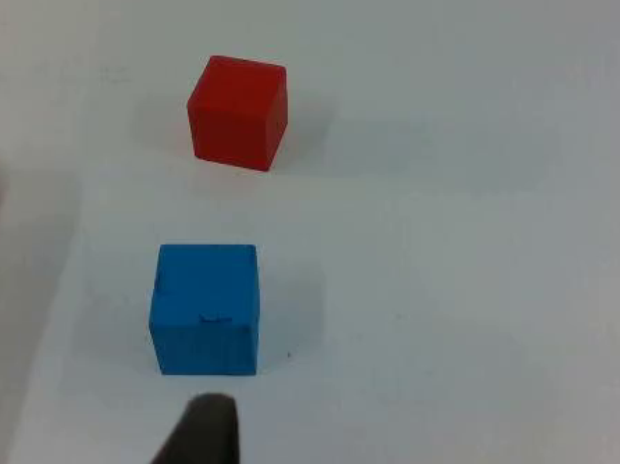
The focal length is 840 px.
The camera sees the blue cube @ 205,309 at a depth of 40 cm.
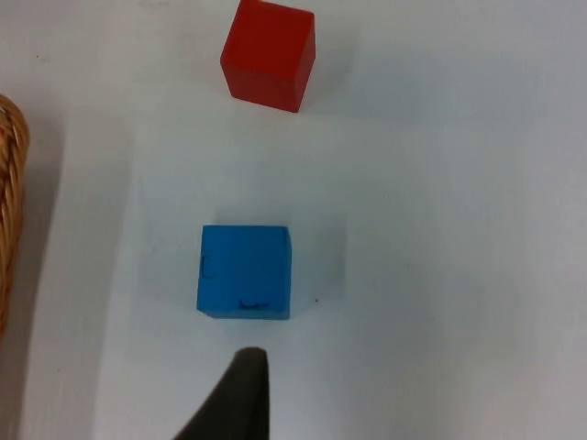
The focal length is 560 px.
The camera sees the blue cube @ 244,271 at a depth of 31 cm.
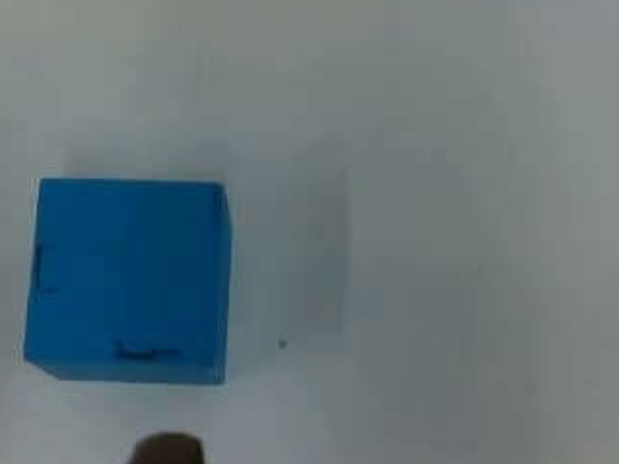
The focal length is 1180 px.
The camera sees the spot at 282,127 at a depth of 37 cm.
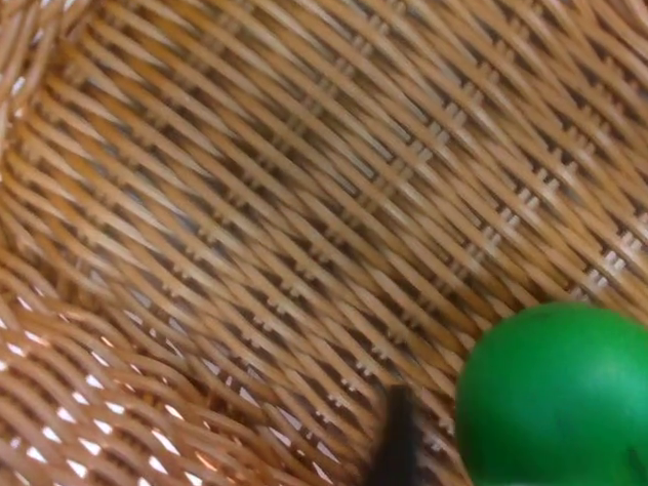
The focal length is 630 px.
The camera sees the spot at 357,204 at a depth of 15 cm.
